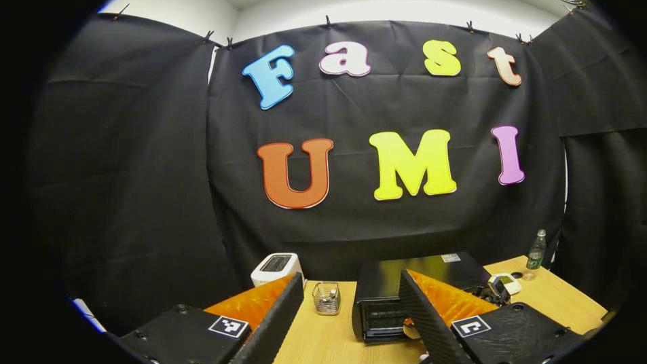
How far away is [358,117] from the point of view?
2.511 ft

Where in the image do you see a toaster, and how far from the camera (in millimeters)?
(275, 266), 607 millimeters

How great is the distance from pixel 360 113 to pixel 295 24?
0.731 m

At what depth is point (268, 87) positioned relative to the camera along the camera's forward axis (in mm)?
822

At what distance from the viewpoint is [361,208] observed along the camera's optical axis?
0.763 m

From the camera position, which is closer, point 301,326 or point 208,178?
point 301,326

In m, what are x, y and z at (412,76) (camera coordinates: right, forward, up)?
(0.337, 0.713, 0.481)

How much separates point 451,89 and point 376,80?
0.312 meters

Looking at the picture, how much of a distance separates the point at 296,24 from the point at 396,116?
80.2cm

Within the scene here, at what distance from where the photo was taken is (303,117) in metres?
0.803

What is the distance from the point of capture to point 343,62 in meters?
0.771

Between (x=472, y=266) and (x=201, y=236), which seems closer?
(x=472, y=266)

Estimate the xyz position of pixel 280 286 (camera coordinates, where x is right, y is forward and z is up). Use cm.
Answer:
(-3.0, 12.0, -7.4)

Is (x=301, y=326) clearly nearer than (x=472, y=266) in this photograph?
No

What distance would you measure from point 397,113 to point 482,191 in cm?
48.0

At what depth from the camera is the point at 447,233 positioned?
696 millimetres

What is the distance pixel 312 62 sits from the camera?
2.586ft

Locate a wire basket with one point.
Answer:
[326,298]

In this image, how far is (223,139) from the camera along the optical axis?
832mm
